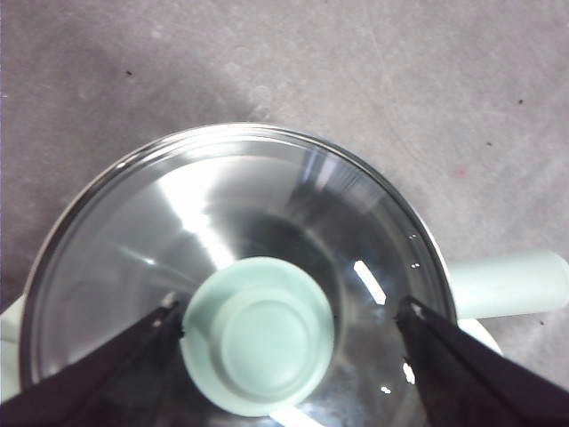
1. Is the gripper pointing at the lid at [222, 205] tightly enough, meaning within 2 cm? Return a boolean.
false
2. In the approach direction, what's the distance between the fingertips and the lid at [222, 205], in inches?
1.7 in
